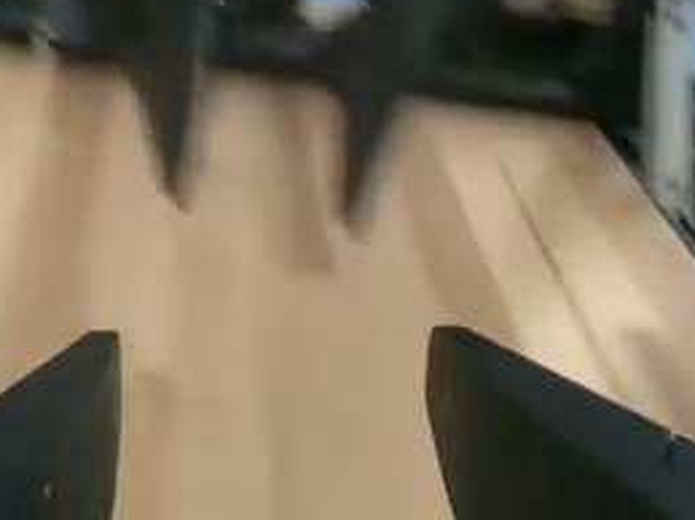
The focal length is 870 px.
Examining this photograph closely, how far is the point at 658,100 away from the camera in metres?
0.62

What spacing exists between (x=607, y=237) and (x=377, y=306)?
0.18m

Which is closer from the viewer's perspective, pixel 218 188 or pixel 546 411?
pixel 546 411

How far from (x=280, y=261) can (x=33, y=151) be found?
0.16m

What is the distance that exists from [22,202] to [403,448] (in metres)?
0.23

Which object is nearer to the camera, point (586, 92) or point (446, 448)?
point (446, 448)

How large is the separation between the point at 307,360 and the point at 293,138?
0.666 feet

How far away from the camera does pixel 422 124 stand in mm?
626

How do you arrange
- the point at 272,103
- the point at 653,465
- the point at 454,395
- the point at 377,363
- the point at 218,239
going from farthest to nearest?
the point at 272,103 → the point at 218,239 → the point at 377,363 → the point at 454,395 → the point at 653,465

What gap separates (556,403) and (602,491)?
14 millimetres

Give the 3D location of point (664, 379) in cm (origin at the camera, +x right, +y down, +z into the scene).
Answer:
(15.4, 5.8, 46.6)

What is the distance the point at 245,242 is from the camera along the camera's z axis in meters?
0.47

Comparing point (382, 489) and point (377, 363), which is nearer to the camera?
point (382, 489)

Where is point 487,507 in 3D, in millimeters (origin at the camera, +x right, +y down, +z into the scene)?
(14, 25, 94)

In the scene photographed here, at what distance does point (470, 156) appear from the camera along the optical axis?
1.984 feet

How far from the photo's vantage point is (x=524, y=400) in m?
0.09

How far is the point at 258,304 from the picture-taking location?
0.43 meters

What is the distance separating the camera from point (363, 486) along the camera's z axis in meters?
0.36

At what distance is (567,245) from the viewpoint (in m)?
0.55

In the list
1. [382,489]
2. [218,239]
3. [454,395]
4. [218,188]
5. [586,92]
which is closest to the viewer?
[454,395]

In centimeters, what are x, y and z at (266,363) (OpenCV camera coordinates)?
(-3.8, 4.7, 40.3)

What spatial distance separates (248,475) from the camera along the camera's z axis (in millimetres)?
351

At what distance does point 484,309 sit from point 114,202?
206 millimetres
